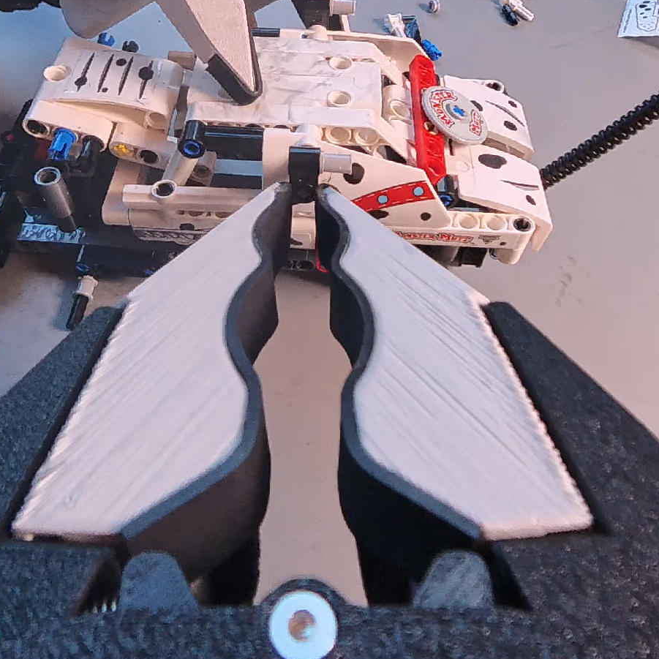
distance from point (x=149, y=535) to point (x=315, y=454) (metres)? 0.139 metres
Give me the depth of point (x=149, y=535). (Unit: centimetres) 6.7 centimetres
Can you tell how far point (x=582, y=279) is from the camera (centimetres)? 25.8 centimetres
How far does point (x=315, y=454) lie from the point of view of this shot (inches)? 8.0 inches
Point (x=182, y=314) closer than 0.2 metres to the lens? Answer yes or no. Yes
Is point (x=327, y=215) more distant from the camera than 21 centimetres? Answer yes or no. No
